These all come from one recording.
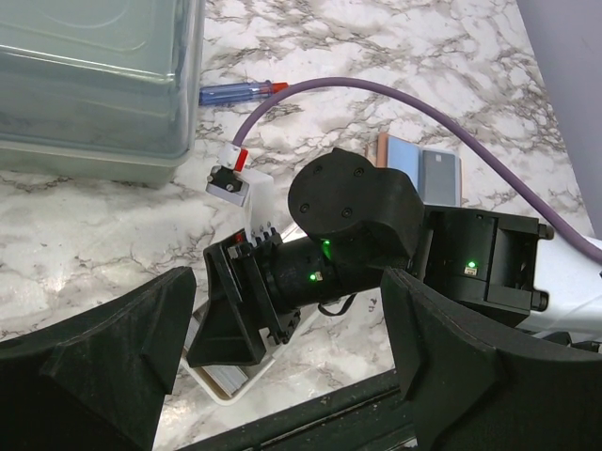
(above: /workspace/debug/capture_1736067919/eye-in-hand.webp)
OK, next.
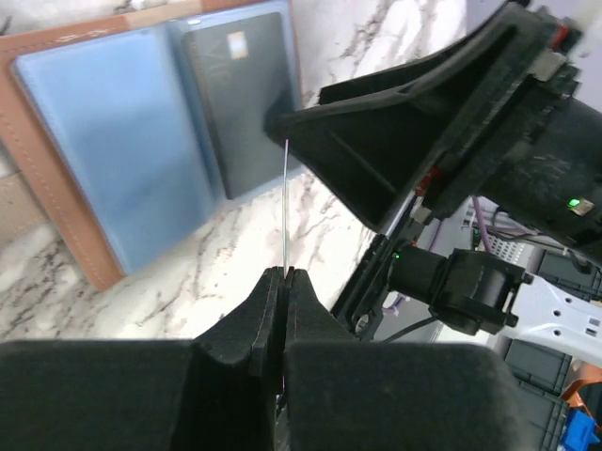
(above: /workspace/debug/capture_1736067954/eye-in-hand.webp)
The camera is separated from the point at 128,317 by 19 cm.
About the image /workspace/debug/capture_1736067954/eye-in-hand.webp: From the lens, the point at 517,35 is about 12 cm away.
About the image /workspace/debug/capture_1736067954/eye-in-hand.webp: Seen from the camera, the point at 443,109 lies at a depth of 15 cm.
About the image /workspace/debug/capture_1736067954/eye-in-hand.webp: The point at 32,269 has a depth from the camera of 15 cm.
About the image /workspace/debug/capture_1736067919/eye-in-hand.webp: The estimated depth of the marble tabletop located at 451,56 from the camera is 66 cm.
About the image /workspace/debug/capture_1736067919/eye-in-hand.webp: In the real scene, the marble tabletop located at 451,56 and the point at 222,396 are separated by 66 cm, point to point.
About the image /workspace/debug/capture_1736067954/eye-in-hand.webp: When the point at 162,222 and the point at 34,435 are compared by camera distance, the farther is the point at 162,222.
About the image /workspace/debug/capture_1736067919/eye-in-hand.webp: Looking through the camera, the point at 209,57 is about 49 cm away.
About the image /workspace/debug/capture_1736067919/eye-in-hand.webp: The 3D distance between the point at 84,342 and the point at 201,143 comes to 42 cm.
